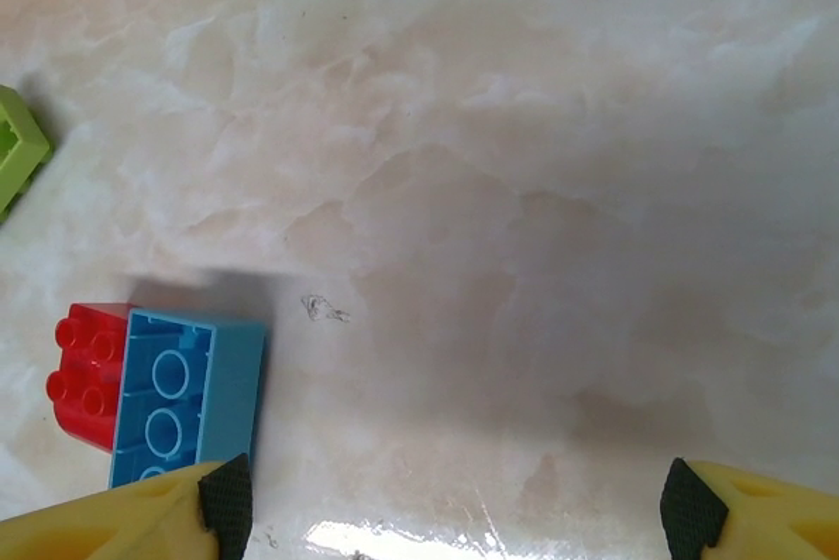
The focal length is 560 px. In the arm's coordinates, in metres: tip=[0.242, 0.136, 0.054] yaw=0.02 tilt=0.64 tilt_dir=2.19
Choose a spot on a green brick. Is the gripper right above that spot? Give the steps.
Green brick: pixel (17, 147)
Where the gripper would land: (524, 435)
Gap right in the picture ≈ -0.171 m
Gap up in the picture ≈ 0.086 m
Picture right, in the arm's axes = (cos(yaw), sin(yaw)) = (cos(0.02), sin(0.02)) = (1.000, 0.020)
Picture up, in the arm's axes = (-sin(yaw), cos(yaw)) = (-0.020, 1.000)
Move = gap right × picture right + gap up × picture up = -0.171 × (1.000, 0.020) + 0.086 × (-0.020, 1.000) = (-0.173, 0.083) m
Goal = tip + move = (0.242, 0.136) + (-0.173, 0.083) = (0.069, 0.219) m
Distance to move = √((-0.173)² + 0.083²) = 0.192 m
Lined up (within 0.02 m)? 0.192 ≥ 0.02, so no
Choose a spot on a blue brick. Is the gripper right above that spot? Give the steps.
Blue brick: pixel (184, 402)
Where the gripper would land: (524, 435)
Gap right in the picture ≈ -0.092 m
Gap up in the picture ≈ 0.005 m
Picture right, in the arm's axes = (cos(yaw), sin(yaw)) = (cos(0.02), sin(0.02)) = (1.000, 0.020)
Picture up, in the arm's axes = (-sin(yaw), cos(yaw)) = (-0.020, 1.000)
Move = gap right × picture right + gap up × picture up = -0.092 × (1.000, 0.020) + 0.005 × (-0.020, 1.000) = (-0.092, 0.003) m
Goal = tip + move = (0.242, 0.136) + (-0.092, 0.003) = (0.150, 0.139) m
Distance to move = √((-0.092)² + 0.003²) = 0.092 m
Lined up (within 0.02 m)? 0.092 ≥ 0.02, so no
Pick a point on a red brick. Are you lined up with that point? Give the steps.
Red brick: pixel (88, 366)
Where the gripper would land: (524, 435)
Gap right in the picture ≈ -0.125 m
Gap up in the picture ≈ 0.014 m
Picture right, in the arm's axes = (cos(yaw), sin(yaw)) = (cos(0.02), sin(0.02)) = (1.000, 0.020)
Picture up, in the arm's axes = (-sin(yaw), cos(yaw)) = (-0.020, 1.000)
Move = gap right × picture right + gap up × picture up = -0.125 × (1.000, 0.020) + 0.014 × (-0.020, 1.000) = (-0.125, 0.011) m
Goal = tip + move = (0.242, 0.136) + (-0.125, 0.011) = (0.117, 0.147) m
Distance to move = √((-0.125)² + 0.011²) = 0.125 m
Lined up (within 0.02 m)? 0.125 ≥ 0.02, so no
